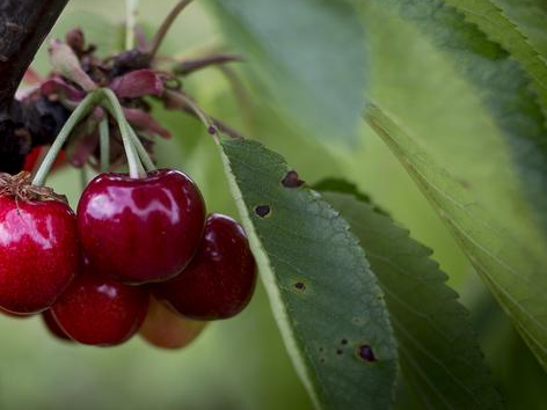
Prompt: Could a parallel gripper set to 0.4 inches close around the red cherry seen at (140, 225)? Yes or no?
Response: no

